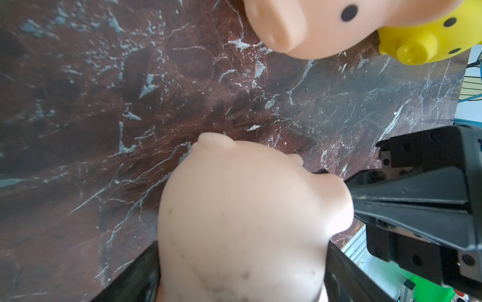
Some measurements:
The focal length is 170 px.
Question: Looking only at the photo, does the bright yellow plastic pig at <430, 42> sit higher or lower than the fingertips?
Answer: Higher.

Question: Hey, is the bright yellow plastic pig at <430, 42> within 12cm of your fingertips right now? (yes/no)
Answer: No.

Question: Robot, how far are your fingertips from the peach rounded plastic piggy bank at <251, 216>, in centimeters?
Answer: 3.5

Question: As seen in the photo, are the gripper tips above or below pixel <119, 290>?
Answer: Above.

